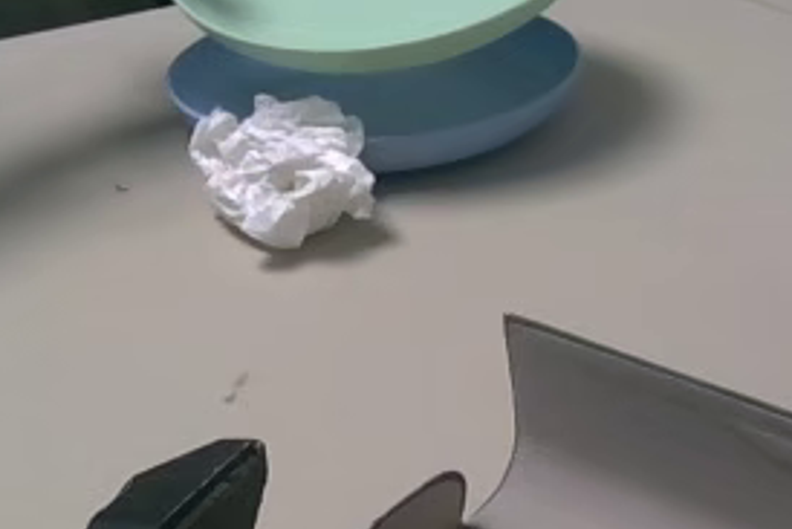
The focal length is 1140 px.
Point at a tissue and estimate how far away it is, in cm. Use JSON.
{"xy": [287, 174], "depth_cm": 41.6}
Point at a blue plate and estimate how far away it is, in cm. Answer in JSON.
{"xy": [461, 108], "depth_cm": 49.7}
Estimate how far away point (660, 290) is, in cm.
39.6
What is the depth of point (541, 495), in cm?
30.4
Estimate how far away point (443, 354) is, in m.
0.37
